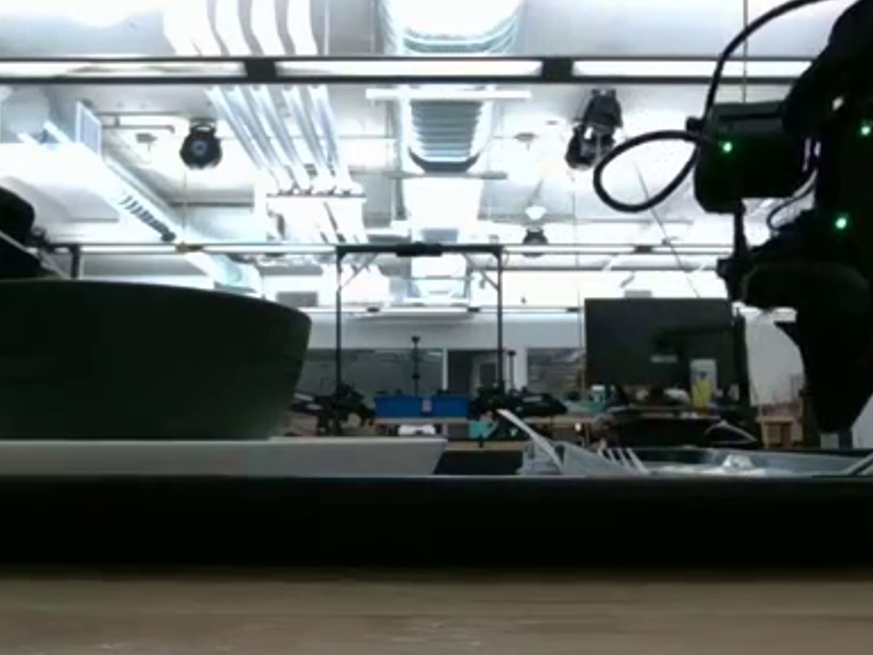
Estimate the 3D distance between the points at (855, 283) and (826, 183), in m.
0.102
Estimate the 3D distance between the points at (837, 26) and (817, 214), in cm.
12.1
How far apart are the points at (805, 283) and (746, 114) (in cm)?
16.3
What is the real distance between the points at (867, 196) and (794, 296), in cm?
9.9
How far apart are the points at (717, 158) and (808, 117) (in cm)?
6.8
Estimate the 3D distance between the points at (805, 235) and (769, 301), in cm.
9.0
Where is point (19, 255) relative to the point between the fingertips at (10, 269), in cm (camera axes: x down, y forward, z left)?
-0.8, 1.0, 0.2
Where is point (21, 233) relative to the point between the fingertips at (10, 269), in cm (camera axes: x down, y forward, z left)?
-3.3, 9.9, 4.9
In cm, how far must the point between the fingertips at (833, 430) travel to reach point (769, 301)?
12.1
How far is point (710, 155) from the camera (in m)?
0.518
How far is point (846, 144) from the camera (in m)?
0.475
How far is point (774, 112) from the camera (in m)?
0.517
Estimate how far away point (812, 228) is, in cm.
49.5
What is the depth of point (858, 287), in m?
0.419
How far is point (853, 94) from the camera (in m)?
0.496
